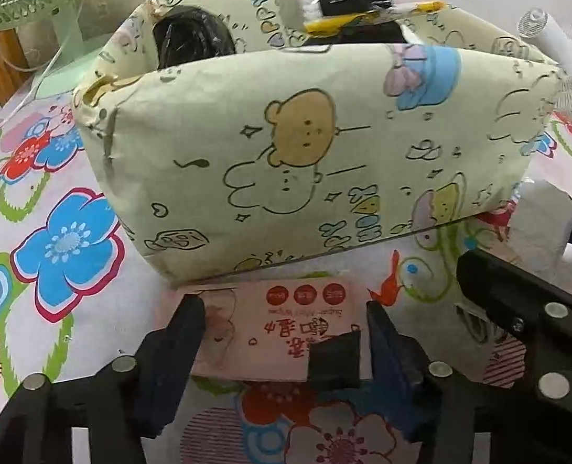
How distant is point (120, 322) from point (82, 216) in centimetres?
8.2

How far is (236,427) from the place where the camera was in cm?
10.5

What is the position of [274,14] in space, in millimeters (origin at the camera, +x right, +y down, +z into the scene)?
(-7, -144, 178)

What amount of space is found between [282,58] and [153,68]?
0.325 feet

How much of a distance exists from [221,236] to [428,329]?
0.315 feet

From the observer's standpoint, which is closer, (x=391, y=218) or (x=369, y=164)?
(x=369, y=164)

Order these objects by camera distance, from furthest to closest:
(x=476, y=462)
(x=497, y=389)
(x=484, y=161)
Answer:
1. (x=484, y=161)
2. (x=476, y=462)
3. (x=497, y=389)

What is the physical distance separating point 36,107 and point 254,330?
37.8 centimetres

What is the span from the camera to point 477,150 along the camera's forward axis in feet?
0.369

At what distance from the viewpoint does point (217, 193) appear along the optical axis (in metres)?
0.092

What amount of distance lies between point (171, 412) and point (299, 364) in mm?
48

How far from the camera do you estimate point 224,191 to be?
0.092m

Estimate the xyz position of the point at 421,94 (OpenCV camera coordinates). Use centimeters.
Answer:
(4.0, -4.0, 8.3)

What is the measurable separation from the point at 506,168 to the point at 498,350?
0.284 ft

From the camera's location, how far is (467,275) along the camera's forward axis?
3.94 inches

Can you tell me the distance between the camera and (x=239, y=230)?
0.110m

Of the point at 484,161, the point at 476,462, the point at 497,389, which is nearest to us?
the point at 497,389

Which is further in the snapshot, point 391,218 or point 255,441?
point 391,218

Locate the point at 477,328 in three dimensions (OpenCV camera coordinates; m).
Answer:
(0.088, 0.045, 0.126)

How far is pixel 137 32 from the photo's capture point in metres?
0.120

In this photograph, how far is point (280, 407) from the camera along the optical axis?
0.362 feet

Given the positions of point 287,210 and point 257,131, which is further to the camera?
point 287,210

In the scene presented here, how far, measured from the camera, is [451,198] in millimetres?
134
